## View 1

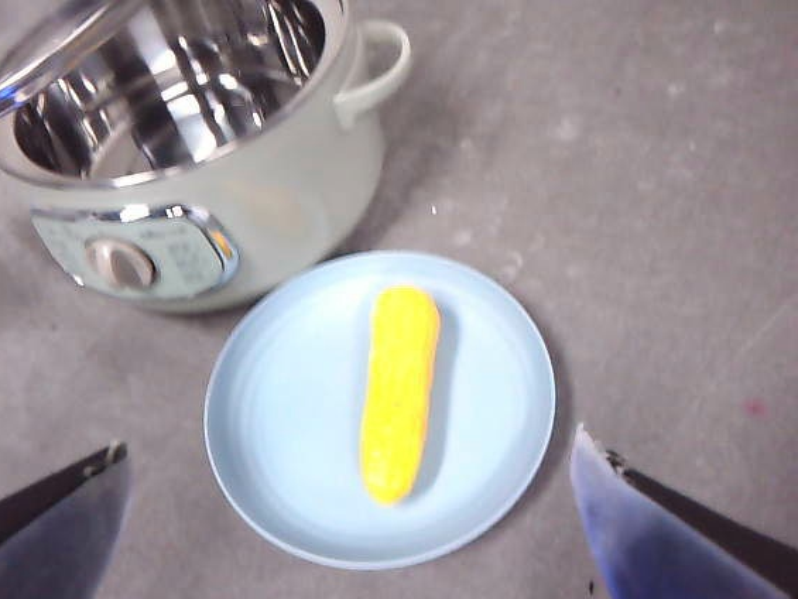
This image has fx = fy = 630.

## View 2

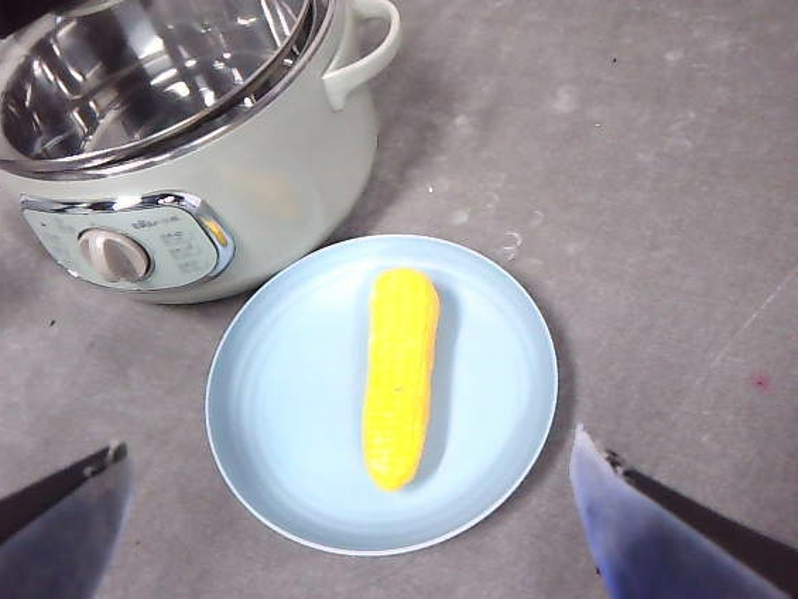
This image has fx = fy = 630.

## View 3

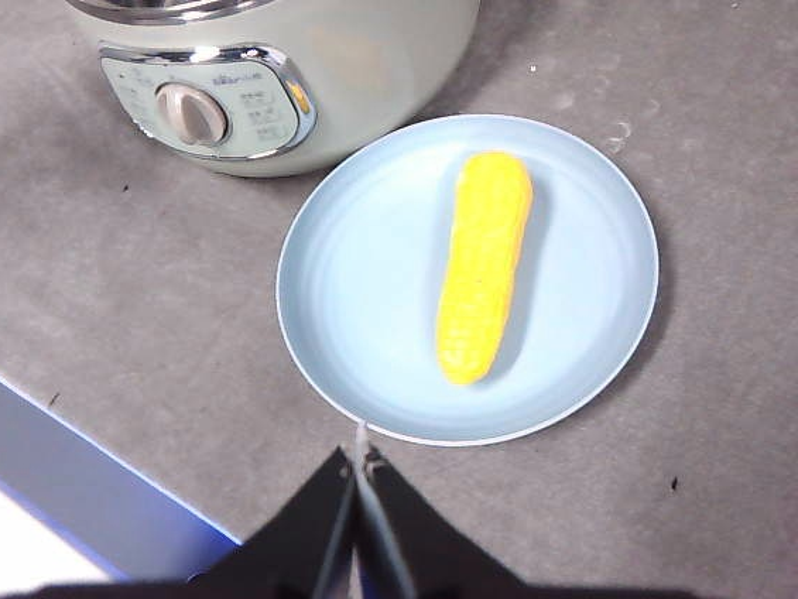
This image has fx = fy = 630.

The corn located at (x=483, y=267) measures 35 mm across.
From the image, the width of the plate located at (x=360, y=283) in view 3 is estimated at 198 mm.
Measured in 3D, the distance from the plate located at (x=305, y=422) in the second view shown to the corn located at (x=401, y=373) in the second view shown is 69 mm.
